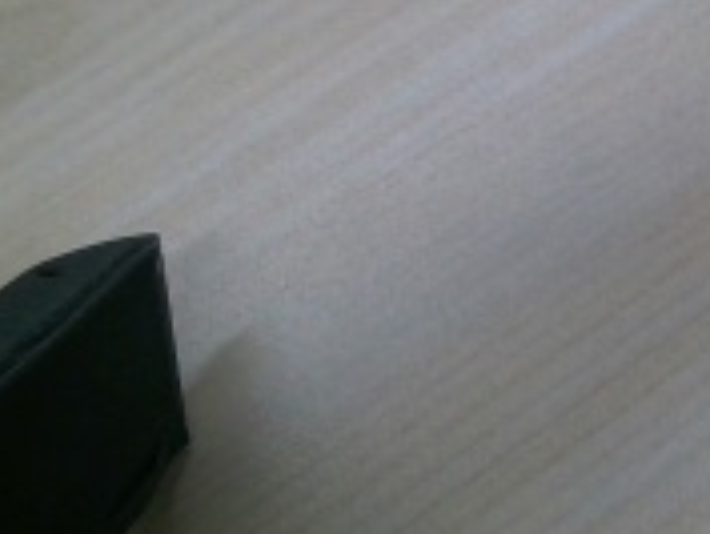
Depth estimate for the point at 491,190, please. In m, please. 0.109 m
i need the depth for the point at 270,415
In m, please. 0.104 m
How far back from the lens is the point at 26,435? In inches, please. 2.8 in
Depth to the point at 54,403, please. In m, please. 0.074 m
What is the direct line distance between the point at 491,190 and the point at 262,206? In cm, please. 2.9 cm
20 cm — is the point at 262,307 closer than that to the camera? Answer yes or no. yes
